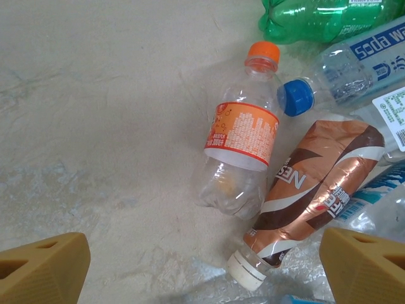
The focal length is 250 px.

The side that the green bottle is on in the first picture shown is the right.
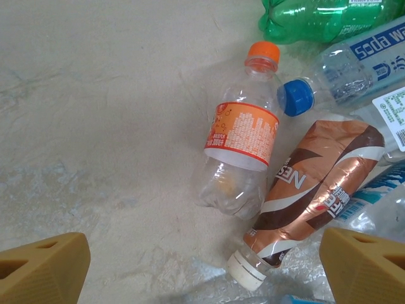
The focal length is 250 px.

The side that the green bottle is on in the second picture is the right.
